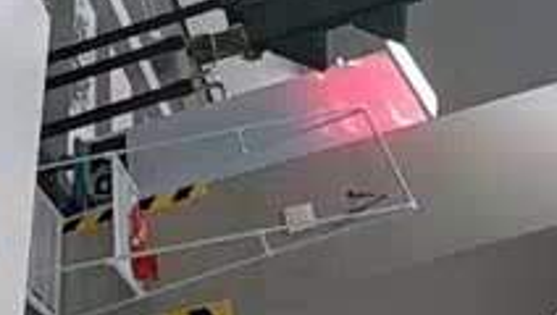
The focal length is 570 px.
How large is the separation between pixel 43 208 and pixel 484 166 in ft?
6.20

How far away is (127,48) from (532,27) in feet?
12.36

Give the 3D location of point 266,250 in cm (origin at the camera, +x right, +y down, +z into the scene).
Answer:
(-5.3, 35.6, 222.3)

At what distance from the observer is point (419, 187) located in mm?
2452

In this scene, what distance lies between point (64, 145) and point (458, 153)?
196.7 cm

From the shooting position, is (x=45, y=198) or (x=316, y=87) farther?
(x=316, y=87)

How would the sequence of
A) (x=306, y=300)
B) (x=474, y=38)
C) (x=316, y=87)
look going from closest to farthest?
(x=306, y=300)
(x=316, y=87)
(x=474, y=38)

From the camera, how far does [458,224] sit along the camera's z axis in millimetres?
2324

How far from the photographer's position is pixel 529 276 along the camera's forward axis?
250.5 centimetres

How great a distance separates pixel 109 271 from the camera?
2427 mm

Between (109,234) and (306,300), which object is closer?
(306,300)

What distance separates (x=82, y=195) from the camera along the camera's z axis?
2.81m

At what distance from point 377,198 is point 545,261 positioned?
72.2cm

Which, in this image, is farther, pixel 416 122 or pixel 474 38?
pixel 474 38

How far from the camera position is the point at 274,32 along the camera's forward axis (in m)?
2.34

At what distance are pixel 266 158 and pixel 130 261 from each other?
2.846 feet

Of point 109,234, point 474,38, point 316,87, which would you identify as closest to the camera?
point 109,234

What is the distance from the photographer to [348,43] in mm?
6400

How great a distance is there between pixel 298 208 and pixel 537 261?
0.95 m

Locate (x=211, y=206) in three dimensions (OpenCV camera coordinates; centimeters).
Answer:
(-31.3, 22.2, 261.2)

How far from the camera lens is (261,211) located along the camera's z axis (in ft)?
8.37

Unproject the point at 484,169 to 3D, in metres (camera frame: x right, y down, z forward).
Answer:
(0.826, 0.045, 2.457)

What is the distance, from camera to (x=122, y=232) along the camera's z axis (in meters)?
2.19
